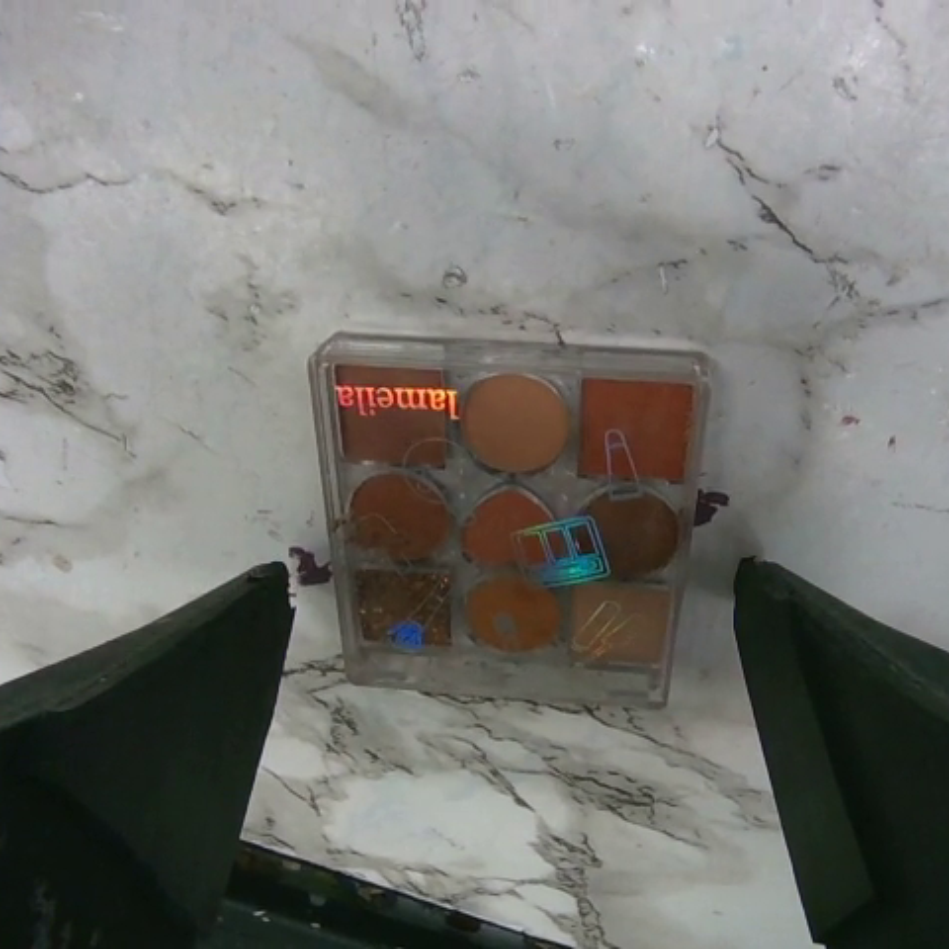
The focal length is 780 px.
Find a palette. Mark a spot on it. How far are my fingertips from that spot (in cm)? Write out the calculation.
Where the fingertips would meet: pixel (515, 581), depth ≈ 14.9 cm
Palette: pixel (511, 483), depth ≈ 13.8 cm
Forward = object depth - fingertip depth = 13.8 - 14.9 = -1.1 cm
Right of the fingertips ≈ 0.0 cm
Down from the fingertips ≈ -1.9 cm
Straight-line distance = √(forward² + right² + down²) = √((-1.1)² + 0.0² + (-1.9)²) = 2.2 cm
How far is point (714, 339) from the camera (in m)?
0.13
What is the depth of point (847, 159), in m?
0.12
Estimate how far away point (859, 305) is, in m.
0.12
